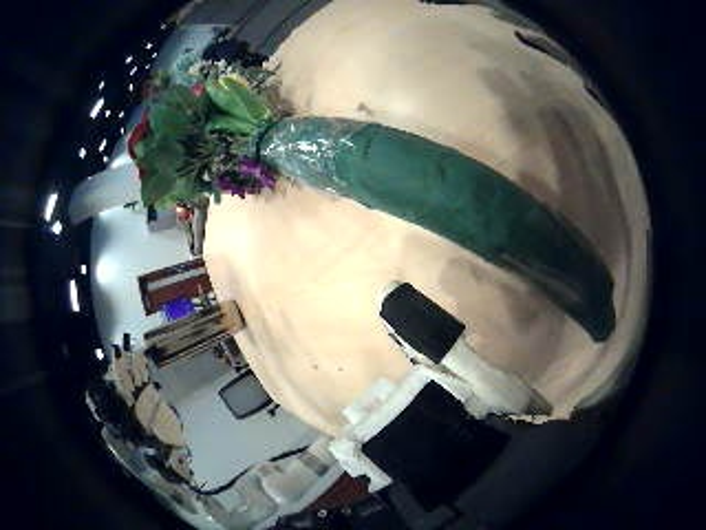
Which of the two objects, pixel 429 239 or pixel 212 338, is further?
pixel 212 338

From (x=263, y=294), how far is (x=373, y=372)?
0.215 meters

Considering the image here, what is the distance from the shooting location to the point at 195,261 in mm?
2817

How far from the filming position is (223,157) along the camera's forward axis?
11.9cm

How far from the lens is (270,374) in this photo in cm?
42.3

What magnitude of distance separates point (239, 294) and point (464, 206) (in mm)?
456

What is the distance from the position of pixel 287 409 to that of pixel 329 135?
2.636 feet

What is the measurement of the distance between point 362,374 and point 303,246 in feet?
0.522

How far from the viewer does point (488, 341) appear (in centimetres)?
8.7

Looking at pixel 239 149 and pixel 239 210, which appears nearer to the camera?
pixel 239 149

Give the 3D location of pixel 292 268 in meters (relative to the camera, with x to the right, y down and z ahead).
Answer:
(-0.067, 0.008, 0.195)

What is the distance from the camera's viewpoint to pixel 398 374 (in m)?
0.140

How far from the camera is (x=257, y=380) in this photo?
1412 mm

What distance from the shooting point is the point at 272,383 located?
458 millimetres

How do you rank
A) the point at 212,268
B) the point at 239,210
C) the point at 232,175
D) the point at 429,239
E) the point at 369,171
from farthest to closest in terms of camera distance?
the point at 212,268 > the point at 239,210 > the point at 232,175 > the point at 429,239 > the point at 369,171

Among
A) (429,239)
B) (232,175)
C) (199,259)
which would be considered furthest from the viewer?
(199,259)

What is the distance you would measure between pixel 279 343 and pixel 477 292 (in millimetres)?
324

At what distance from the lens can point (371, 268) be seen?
0.131 m

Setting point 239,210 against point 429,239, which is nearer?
point 429,239

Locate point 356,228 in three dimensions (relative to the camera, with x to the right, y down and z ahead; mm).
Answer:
(6, -26, 131)

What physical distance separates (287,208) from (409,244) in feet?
0.441

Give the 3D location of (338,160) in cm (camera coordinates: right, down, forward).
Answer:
(-0.4, -4.6, 7.0)

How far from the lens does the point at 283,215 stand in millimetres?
182
